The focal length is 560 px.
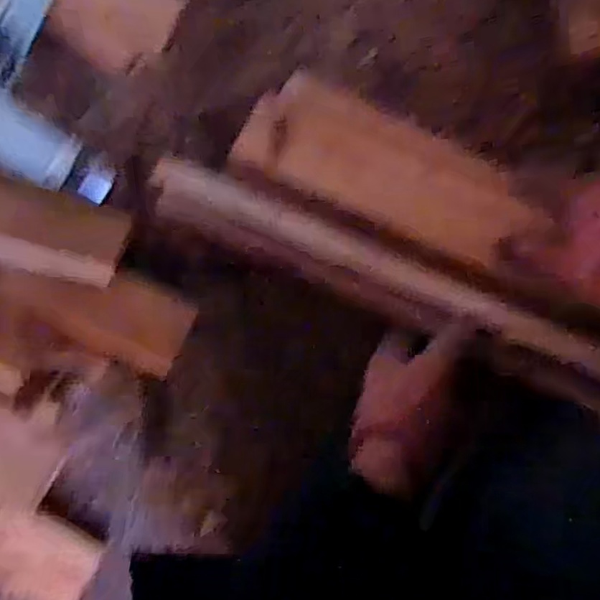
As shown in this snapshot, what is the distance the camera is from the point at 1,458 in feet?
1.725

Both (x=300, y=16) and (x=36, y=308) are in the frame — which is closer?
(x=36, y=308)

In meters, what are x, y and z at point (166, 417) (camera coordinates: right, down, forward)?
(-0.134, 0.118, 0.564)

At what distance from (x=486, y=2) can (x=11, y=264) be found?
506 millimetres

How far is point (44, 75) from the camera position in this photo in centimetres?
55.4

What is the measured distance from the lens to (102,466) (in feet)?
1.849

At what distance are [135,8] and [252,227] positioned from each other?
306 millimetres

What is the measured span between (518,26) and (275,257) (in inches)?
12.45

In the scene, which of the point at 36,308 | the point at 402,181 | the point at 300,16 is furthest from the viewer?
the point at 300,16

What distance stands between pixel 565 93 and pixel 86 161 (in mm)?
478

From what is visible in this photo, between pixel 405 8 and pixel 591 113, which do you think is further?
pixel 405 8

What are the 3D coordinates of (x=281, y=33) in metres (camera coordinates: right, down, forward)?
(-0.020, -0.292, 0.614)

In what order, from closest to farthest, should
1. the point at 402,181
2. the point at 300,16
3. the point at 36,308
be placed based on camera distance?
the point at 402,181, the point at 36,308, the point at 300,16

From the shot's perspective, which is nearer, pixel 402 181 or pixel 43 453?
pixel 402 181

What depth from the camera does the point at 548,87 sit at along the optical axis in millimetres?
532

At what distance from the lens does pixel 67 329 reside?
1.916 feet

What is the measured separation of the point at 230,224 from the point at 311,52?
0.227 metres

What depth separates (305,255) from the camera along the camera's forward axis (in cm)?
49.3

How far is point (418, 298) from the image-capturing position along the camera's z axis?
436mm

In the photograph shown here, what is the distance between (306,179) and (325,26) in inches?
8.30

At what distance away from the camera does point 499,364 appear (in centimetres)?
41.4

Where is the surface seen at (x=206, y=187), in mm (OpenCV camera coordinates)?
(-88, -105, 526)

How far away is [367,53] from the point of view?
1.973 ft
